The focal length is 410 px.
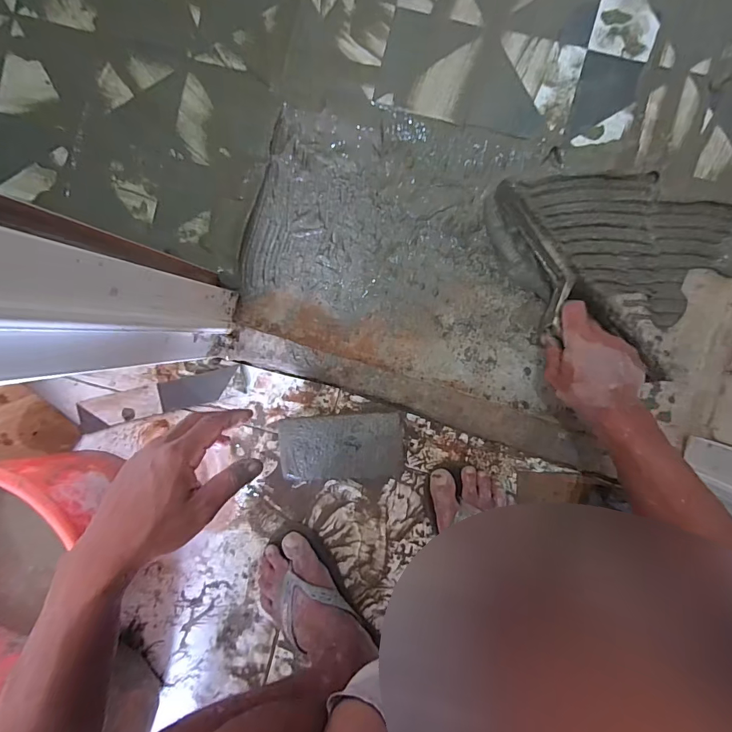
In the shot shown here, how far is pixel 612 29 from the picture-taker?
510 millimetres

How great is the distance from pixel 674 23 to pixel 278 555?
0.856 metres

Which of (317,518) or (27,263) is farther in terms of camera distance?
(317,518)

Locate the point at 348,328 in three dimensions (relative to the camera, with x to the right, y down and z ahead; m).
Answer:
(-0.025, -0.052, 0.559)

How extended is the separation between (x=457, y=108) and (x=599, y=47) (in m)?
0.192

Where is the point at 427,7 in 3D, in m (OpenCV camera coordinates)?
(0.079, -0.459, 0.519)

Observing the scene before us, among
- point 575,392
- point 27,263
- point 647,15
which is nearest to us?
point 27,263

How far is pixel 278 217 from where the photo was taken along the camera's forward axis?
55.3 cm

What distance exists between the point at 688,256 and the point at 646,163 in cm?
13.3

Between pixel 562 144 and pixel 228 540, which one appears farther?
pixel 228 540

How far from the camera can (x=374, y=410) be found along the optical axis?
56.2 centimetres

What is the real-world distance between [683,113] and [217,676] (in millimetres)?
1006

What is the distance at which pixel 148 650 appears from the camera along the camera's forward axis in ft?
2.001

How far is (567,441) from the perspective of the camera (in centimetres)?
54.0

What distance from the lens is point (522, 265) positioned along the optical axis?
0.528 meters

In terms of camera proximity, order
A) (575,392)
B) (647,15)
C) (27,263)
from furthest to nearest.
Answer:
(647,15) > (575,392) > (27,263)

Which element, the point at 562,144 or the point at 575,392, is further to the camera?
the point at 562,144

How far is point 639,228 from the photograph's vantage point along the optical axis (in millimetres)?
527

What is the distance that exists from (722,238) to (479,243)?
12.05 inches

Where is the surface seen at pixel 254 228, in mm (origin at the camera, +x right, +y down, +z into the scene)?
(-152, -187, 552)

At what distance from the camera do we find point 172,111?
1.778 feet

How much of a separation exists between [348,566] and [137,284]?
461 mm

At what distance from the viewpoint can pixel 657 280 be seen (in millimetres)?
534
